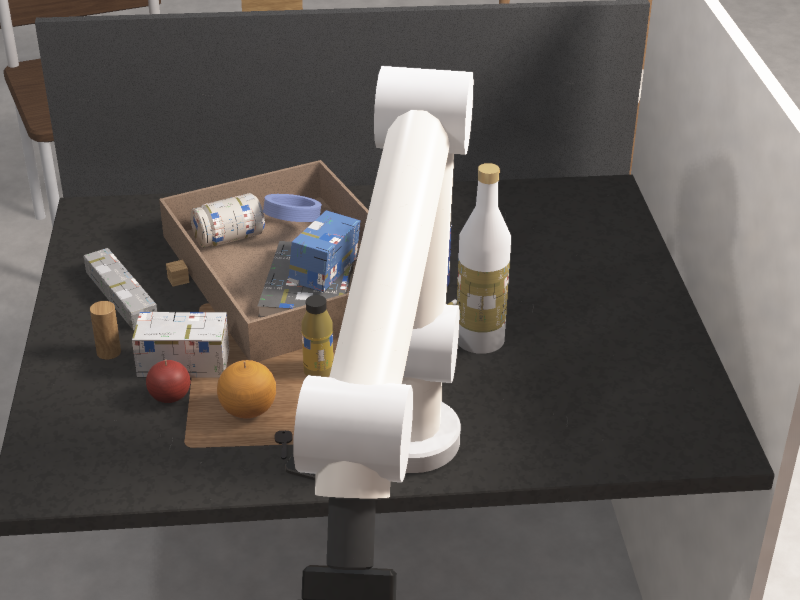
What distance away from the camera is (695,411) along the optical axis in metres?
1.897

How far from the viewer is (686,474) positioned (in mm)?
1788

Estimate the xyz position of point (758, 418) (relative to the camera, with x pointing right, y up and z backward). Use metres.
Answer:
(0.502, -0.166, -1.843)

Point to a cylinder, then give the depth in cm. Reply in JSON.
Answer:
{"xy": [105, 330], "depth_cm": 195.6}

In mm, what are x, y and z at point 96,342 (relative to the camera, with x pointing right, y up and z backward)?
(-455, -64, -1975)

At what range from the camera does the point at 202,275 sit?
2.101m

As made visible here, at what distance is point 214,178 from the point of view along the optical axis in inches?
97.65

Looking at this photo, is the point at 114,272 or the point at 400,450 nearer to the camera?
the point at 400,450

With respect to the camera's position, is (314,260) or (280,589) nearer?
(314,260)

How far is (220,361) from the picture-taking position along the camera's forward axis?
193.4cm

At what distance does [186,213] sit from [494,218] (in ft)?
2.049

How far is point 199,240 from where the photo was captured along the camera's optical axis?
2.224m

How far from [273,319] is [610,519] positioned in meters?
1.065

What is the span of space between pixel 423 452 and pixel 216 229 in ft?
2.074

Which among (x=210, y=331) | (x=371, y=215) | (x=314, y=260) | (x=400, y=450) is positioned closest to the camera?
(x=400, y=450)

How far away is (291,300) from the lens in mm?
2074

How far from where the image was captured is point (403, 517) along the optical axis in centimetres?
271.0

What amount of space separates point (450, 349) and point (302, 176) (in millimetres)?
751

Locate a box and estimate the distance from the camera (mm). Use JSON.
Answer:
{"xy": [182, 342], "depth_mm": 1914}
